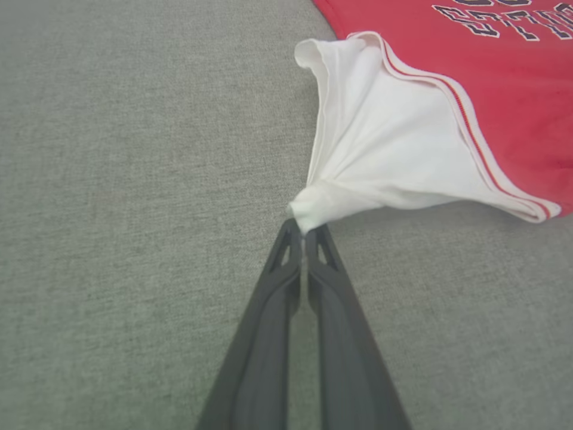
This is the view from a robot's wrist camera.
[request] How far is the point at (500, 307) to the point at (30, 365) in cm? Roughly is fine.
[reply] Approximately 19 cm.
[request] I'd like the distance from the camera to the point at (500, 307). (in cm) Roughly is fine.
[reply] Approximately 12 cm.
[request] For this image, is the point at (30, 365) less than 8 cm away from the camera? Reply YES or NO.
[reply] NO.
[request] Depth check: which is nearer the camera, the point at (3, 109) or the point at (397, 249)?
[reply] The point at (397, 249).
